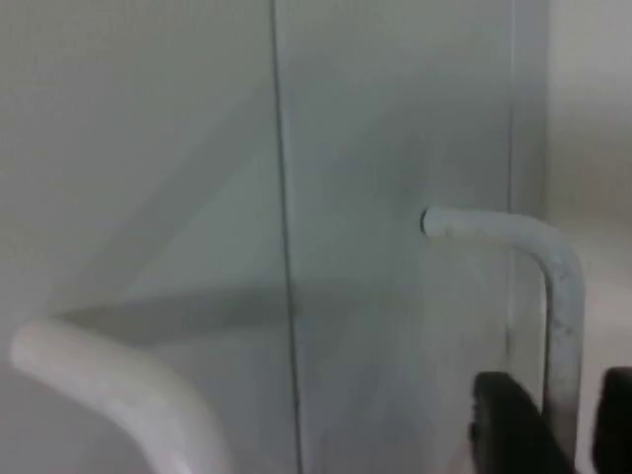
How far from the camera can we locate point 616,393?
11.4 cm

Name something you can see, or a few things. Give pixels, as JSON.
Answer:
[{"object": "white handle bar", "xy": [552, 285]}]

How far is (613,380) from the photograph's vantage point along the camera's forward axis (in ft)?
0.38

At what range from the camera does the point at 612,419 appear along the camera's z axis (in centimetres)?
11.6

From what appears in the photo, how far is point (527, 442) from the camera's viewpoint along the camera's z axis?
8.9cm

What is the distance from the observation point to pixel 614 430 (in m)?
0.12

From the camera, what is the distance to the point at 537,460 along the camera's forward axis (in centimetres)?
8.5
